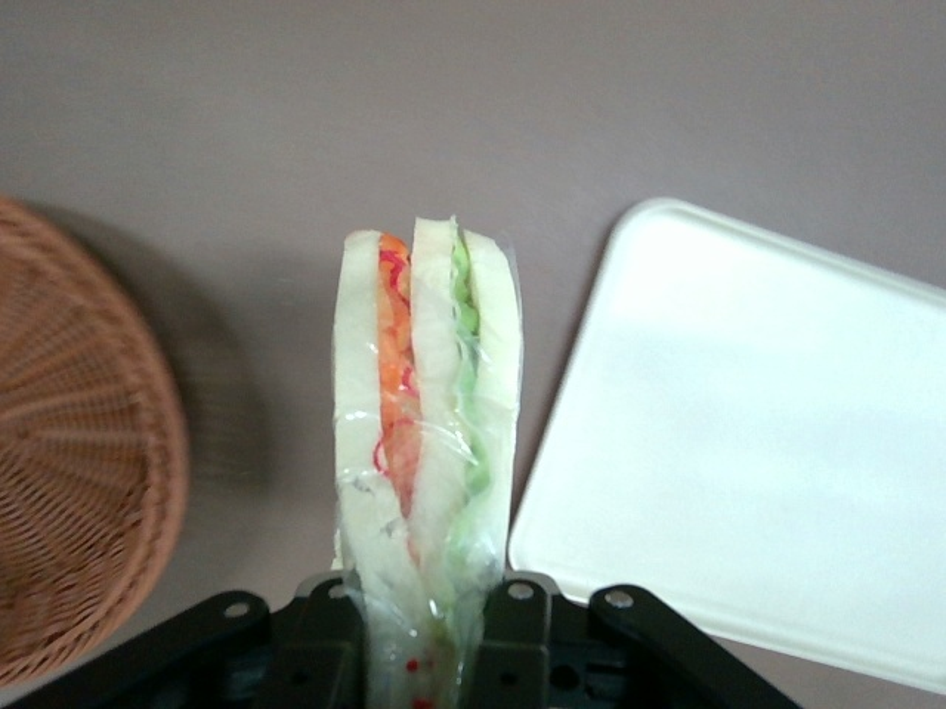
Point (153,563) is 2.3 inches above the table.
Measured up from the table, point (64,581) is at 0.7 inches.
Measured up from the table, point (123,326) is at 2.3 inches.
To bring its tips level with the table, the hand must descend 8.1 inches.
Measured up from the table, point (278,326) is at 0.0 inches.
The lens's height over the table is 14.1 inches.
